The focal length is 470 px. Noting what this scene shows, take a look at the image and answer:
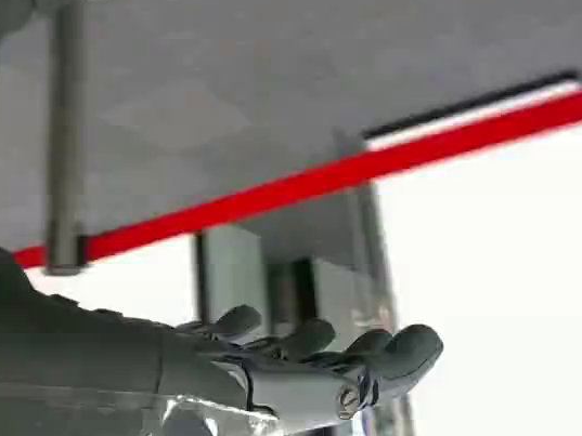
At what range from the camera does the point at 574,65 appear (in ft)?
6.837

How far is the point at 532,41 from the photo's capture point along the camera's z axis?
6.183 ft

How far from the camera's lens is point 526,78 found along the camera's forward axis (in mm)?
2124

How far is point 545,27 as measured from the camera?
5.940ft
